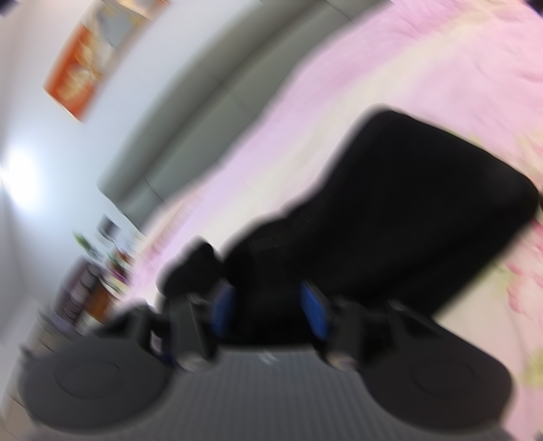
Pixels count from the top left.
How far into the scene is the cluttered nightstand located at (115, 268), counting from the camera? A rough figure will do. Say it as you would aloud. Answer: one thousand six hundred eleven millimetres
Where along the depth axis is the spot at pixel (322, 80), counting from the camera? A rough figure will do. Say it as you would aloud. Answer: six hundred eighty-one millimetres
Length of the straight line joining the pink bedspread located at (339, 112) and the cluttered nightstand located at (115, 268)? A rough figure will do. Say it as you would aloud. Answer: one thousand seven hundred eighty-five millimetres
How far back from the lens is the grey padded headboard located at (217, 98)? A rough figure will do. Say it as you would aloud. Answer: one thousand one hundred three millimetres
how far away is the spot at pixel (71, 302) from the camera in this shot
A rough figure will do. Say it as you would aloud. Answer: one thousand four hundred seventy-three millimetres
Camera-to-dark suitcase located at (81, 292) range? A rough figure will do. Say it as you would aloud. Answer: one thousand five hundred millimetres
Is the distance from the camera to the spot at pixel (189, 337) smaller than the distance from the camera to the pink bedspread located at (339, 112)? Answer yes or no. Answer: yes
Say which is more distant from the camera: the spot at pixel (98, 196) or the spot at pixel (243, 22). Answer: the spot at pixel (98, 196)
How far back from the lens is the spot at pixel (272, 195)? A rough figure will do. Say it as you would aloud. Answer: four hundred ninety-six millimetres
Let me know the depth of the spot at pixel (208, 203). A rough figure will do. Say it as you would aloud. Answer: seven hundred ninety-four millimetres
